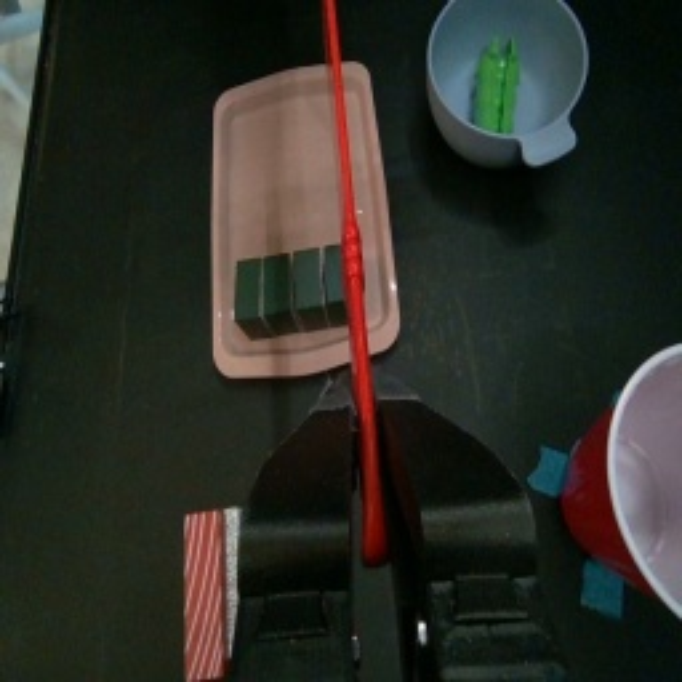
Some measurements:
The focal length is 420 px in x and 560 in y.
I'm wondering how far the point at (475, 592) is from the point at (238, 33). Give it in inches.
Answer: Close to 20.3 inches.
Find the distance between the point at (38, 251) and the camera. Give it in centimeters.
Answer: About 41.0 centimeters.
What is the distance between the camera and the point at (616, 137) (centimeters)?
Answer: Approximately 37.9 centimeters.
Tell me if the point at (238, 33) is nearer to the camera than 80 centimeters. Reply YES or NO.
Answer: YES.
